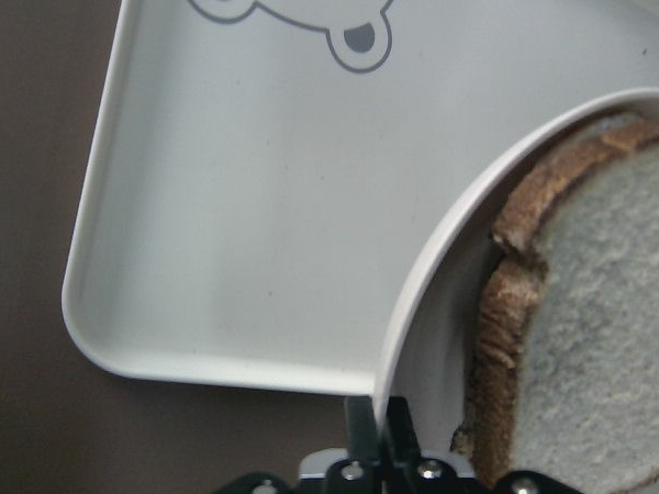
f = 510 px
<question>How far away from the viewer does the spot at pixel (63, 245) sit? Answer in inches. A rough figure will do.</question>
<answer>8</answer>
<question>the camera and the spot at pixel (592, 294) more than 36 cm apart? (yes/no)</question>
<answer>no</answer>
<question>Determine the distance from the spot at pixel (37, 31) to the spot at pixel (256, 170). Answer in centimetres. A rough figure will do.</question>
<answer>10</answer>
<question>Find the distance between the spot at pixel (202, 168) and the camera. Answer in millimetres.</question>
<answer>232</answer>
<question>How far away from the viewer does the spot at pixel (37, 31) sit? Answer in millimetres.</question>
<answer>204</answer>
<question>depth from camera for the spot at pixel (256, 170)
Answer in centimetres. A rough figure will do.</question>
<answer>24</answer>
